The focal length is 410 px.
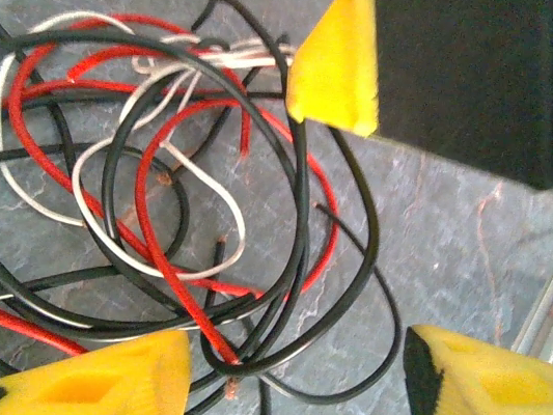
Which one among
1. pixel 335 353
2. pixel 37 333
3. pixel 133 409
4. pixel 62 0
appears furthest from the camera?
pixel 335 353

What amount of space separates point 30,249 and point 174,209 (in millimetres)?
50

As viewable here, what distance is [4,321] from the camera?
0.12 metres

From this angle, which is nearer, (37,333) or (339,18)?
(339,18)

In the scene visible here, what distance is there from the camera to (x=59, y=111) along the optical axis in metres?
0.14

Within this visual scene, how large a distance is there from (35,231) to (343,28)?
0.372 ft

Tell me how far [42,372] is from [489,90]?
9.2 cm

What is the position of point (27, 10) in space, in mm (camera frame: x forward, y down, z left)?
(149, -72, 91)

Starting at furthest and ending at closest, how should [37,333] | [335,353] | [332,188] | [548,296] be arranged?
[548,296], [332,188], [335,353], [37,333]

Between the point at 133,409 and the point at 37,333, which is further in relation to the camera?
the point at 37,333

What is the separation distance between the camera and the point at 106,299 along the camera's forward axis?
0.14 metres

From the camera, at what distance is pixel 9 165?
134mm

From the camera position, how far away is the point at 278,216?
0.18 m

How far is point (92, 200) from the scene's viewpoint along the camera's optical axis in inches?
5.31

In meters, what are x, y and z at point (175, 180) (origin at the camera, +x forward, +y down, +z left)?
(0.161, -0.011, 0.039)

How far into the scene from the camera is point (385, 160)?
0.23 meters

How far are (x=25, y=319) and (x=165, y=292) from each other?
0.141ft

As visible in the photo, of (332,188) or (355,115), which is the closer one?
(355,115)

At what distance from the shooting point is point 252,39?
0.645ft

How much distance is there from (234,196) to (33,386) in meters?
0.11

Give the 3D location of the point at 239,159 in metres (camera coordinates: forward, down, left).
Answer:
(0.181, -0.021, 0.016)

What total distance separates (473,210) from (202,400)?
8.26 inches

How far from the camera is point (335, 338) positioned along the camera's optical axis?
184mm
